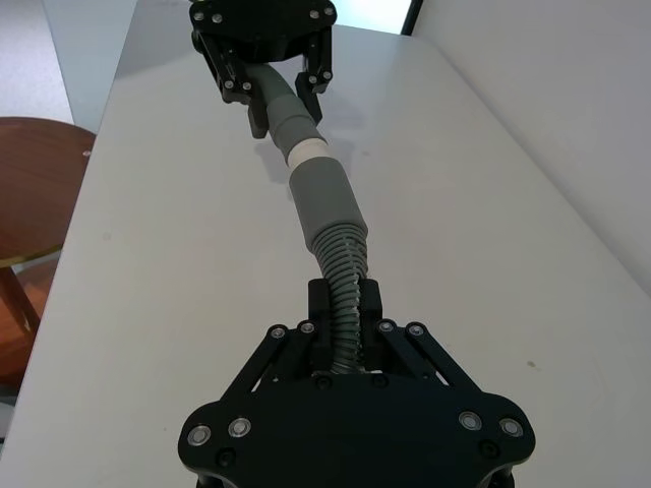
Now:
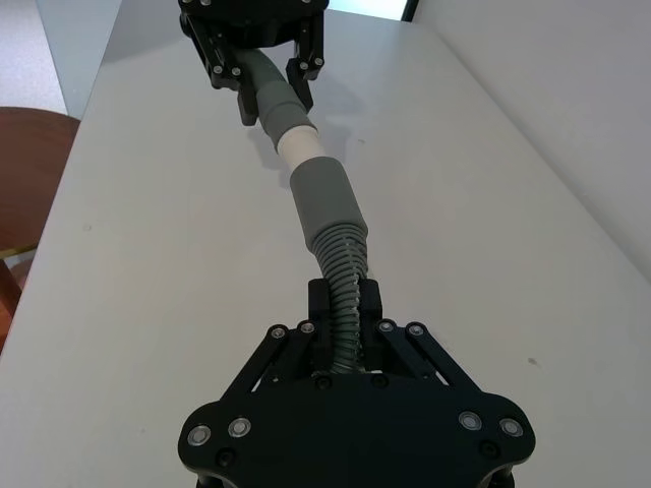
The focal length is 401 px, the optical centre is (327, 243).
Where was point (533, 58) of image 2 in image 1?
[529, 73]
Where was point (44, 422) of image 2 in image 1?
[71, 421]
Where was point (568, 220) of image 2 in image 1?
[564, 230]
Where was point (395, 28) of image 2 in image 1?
[396, 42]
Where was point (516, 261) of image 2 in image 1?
[514, 270]
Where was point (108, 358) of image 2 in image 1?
[128, 361]
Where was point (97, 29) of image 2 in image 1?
[103, 41]
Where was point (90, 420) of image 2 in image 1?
[113, 420]
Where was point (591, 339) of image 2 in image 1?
[587, 344]
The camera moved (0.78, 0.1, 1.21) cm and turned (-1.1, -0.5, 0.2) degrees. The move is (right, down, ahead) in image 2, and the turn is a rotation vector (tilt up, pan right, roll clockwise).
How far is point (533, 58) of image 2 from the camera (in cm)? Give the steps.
Match in image 1: (529, 73)
Lens distortion: small
With the camera's turn undone = (529, 73) rotated by (1.1, 0.5, -0.2) degrees = (535, 62)
Shift in y = 62 - 58 = 4 px, too small to triangulate
Depth by eye ≈ 49.8 cm
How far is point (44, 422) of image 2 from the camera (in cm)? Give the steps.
Match in image 1: (71, 421)
Lens distortion: small
With the camera's turn undone = (71, 421) rotated by (1.1, 0.5, -0.2) degrees = (79, 412)
Shift in x = 79 - 44 = 35 px
Pixels from centre = 79 - 327 = -248 px
Depth = (focal length · move right - pixels from centre · move ahead) / shift = (401 · 0.78 - (-248) · 1.21) / 35 = (312.78 - (-300.08)) / 35 = 612.86 / 35 = 17.5 cm
